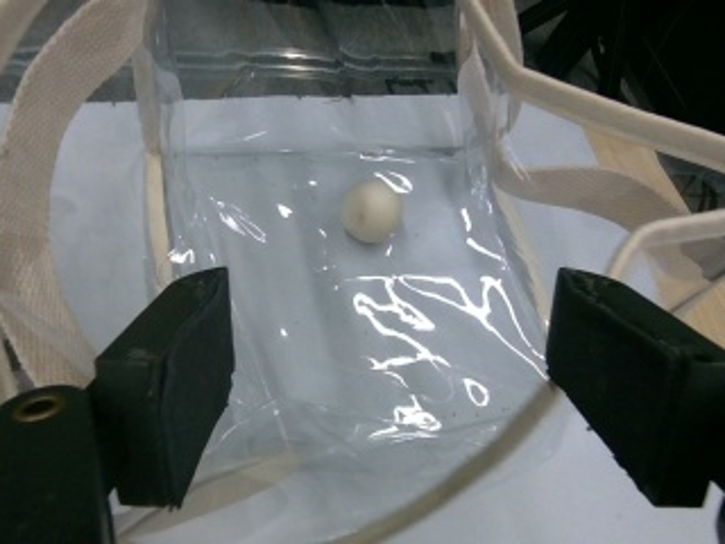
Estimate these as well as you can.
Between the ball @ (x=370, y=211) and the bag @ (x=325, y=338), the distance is 96 millimeters.
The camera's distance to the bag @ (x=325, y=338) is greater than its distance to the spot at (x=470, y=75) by 71 millimeters.
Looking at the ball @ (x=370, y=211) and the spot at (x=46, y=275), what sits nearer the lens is the spot at (x=46, y=275).
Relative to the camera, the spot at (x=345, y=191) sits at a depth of 342 millimeters.
